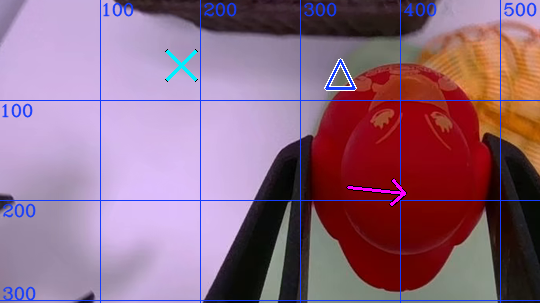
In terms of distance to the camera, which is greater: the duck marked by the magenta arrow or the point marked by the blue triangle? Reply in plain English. Probably the point marked by the blue triangle.
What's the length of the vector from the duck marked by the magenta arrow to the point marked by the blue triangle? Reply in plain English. Looks like 38.4 centimeters.
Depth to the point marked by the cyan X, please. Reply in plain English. That's 54.3 centimeters.
